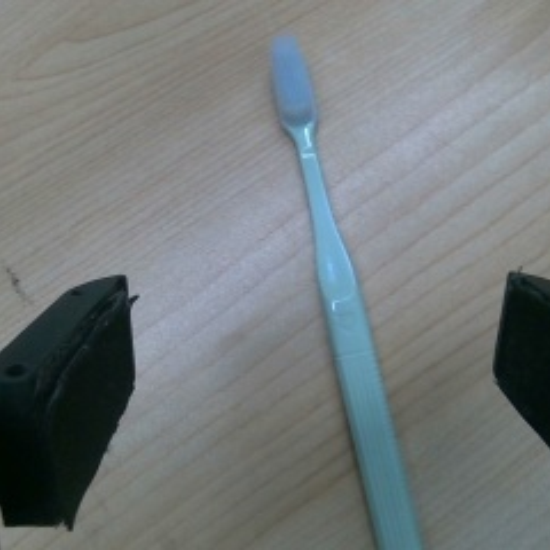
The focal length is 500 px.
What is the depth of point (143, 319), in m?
0.166
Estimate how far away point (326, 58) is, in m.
0.169
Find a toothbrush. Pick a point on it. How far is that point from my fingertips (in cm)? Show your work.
Where the fingertips would meet: at (306, 308), depth ≈ 11.4 cm
Toothbrush: at (340, 299), depth ≈ 15.6 cm
Forward = object depth − fingertip depth = 15.6 − 11.4 = 4.2 cm
Right of the fingertips ≈ 1.4 cm
Down from the fingertips ≈ 0.0 cm
Distance = √(forward² + right² + down²) = √(4.2² + 1.4² + 0.0²) = 4.4 cm
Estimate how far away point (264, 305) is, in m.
0.162
